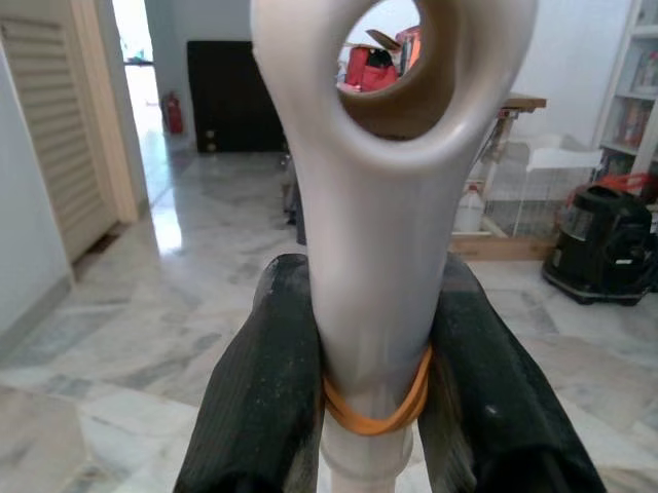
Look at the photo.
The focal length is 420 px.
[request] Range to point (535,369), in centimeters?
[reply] 6.7 centimeters
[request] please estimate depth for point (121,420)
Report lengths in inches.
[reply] 41.9 inches
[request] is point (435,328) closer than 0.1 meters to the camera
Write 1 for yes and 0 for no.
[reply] 1
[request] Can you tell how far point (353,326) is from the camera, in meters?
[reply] 0.064 meters
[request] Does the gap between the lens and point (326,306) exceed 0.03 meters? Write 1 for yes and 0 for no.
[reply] 1
